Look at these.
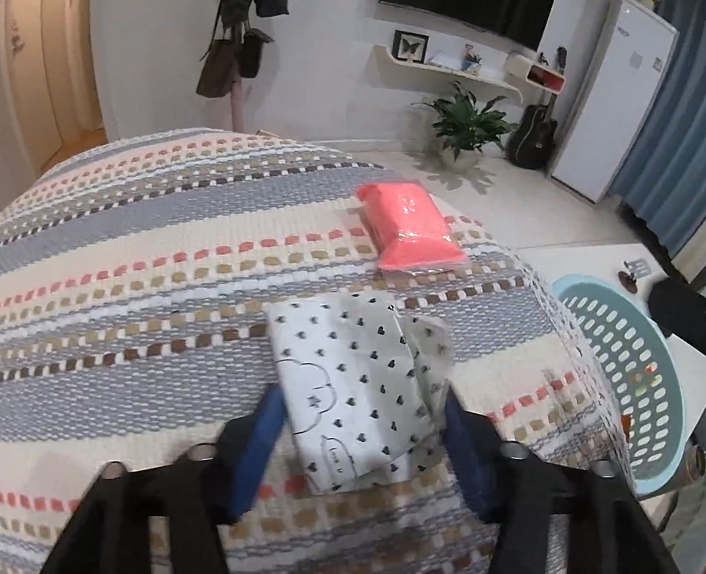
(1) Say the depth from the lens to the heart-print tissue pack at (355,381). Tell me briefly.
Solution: Somewhere near 4.7 inches.
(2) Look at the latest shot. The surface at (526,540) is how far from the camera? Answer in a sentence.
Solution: It's about 1.6 inches away.
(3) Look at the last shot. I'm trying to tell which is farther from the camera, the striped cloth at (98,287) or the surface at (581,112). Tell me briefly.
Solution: The surface at (581,112), by depth.
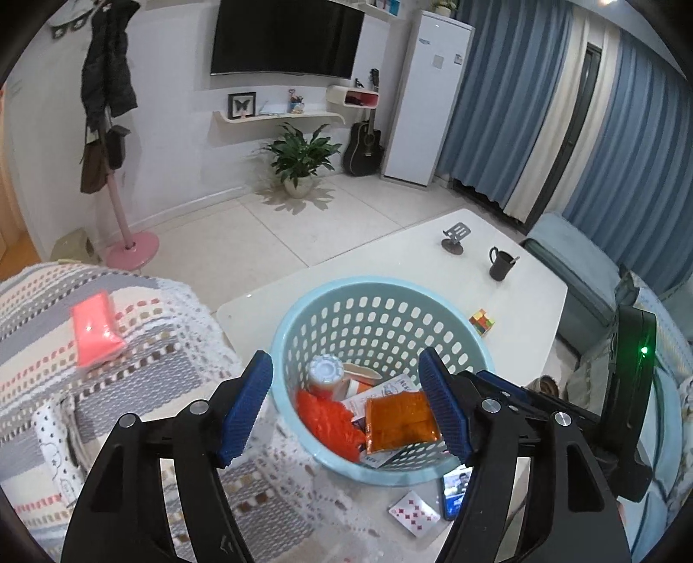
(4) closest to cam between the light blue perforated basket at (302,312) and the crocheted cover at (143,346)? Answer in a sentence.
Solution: The nearer one is the crocheted cover.
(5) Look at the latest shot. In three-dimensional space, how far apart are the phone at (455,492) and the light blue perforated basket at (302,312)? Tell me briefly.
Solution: Approximately 16.9 inches.
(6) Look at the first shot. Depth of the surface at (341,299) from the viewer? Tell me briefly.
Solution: Roughly 5.4 inches from the viewpoint.
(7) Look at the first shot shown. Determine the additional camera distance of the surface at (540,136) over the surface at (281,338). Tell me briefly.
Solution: Close to 69.6 inches.
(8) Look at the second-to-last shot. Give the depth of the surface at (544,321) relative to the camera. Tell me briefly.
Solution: Depth: 6.7 inches.
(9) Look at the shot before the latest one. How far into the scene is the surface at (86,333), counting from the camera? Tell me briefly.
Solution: Looks like 4.8 inches.
